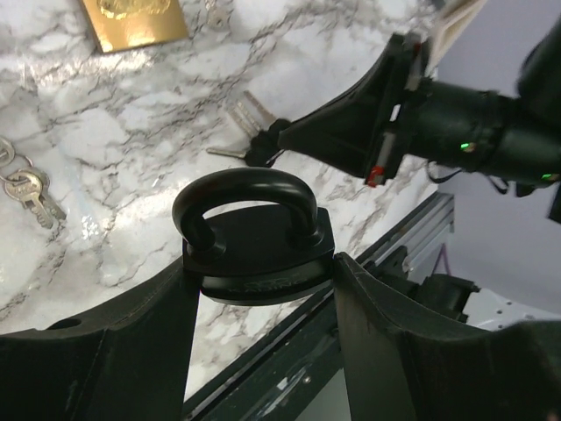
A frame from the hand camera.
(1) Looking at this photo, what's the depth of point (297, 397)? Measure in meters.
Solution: 0.458 meters.
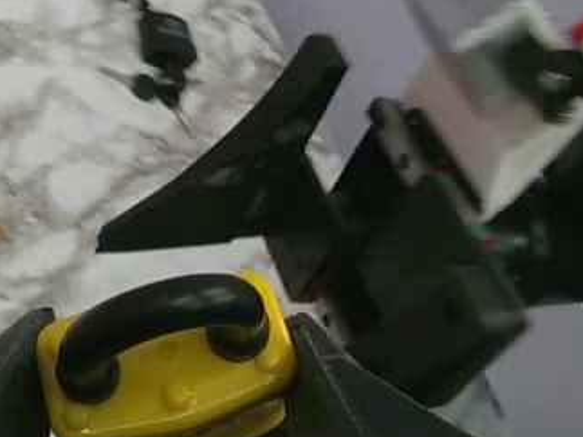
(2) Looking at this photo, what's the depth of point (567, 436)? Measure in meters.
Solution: 0.885 meters.
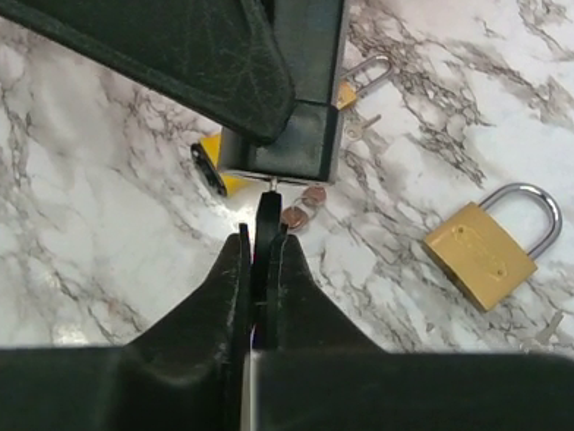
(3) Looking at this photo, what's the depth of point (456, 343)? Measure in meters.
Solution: 0.406 meters.
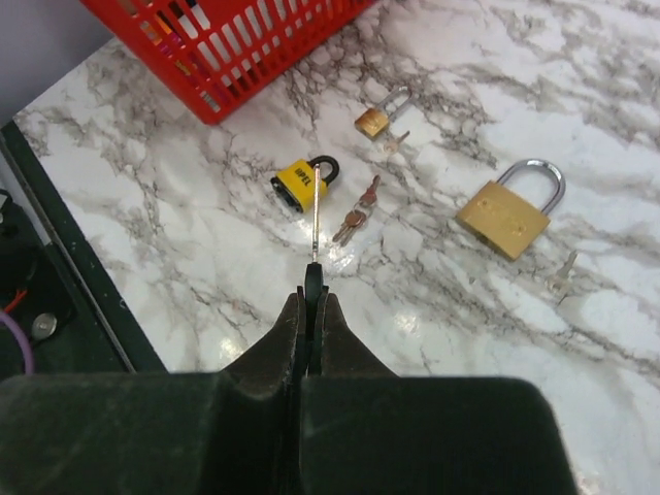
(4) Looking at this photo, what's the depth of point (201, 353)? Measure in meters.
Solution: 0.397 meters.
